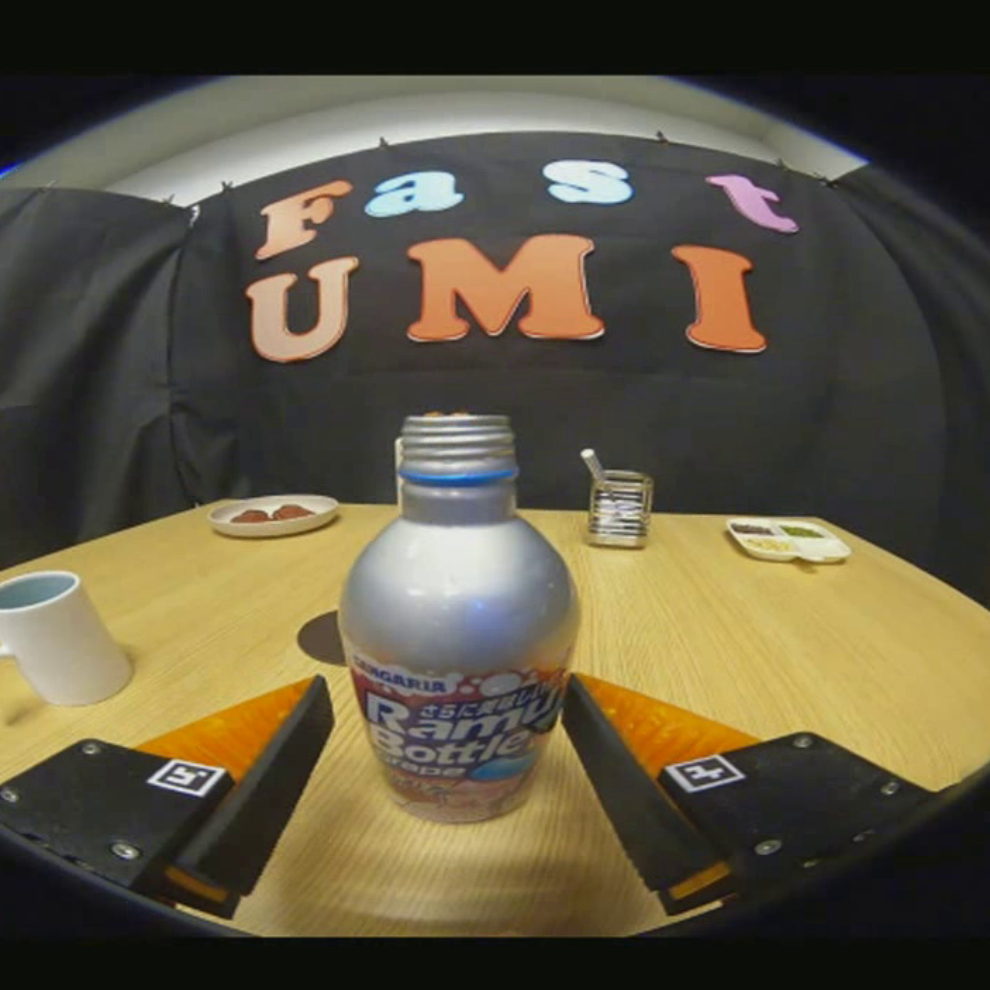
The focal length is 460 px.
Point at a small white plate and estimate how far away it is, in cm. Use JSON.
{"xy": [248, 530], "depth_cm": 61.0}
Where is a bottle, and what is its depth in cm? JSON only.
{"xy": [461, 596], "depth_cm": 11.0}
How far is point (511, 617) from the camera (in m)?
0.11
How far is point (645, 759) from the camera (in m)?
0.09
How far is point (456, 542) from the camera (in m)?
0.12
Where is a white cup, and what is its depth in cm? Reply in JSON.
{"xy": [48, 628], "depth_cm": 19.1}
